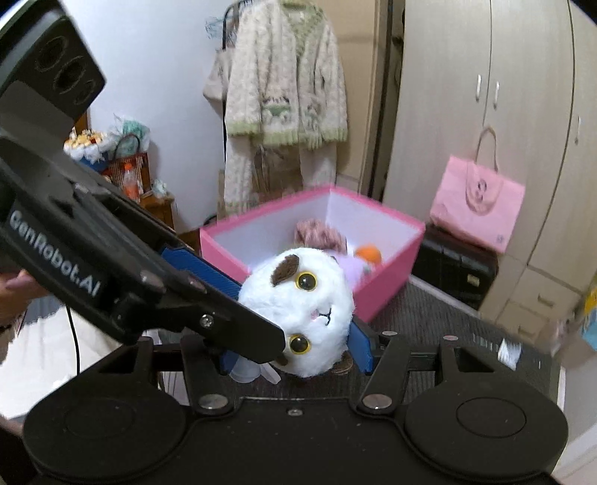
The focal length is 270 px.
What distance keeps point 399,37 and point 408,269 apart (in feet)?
4.111

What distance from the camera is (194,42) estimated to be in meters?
1.063

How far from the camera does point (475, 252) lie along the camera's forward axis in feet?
2.712

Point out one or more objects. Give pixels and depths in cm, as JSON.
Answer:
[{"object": "beige wardrobe", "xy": [496, 123], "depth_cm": 70.9}, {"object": "knitted cardigan", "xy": [284, 86], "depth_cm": 90.0}]

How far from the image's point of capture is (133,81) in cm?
98.1

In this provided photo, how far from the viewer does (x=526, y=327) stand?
0.904 metres

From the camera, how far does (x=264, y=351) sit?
10.1 cm

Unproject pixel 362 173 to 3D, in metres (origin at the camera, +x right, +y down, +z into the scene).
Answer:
(0.331, -0.416, 1.279)

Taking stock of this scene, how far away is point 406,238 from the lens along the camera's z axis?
44.2cm

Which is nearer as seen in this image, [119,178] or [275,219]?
[275,219]

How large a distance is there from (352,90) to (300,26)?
15.72 inches

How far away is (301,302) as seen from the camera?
0.126 m

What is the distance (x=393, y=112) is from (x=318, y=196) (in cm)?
81.7

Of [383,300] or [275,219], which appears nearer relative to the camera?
[383,300]

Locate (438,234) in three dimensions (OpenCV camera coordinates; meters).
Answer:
(0.524, -0.089, 0.910)

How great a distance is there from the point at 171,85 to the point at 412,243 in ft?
4.648

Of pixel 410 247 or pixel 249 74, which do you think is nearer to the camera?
pixel 410 247

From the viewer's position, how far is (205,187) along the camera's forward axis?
5.208 feet
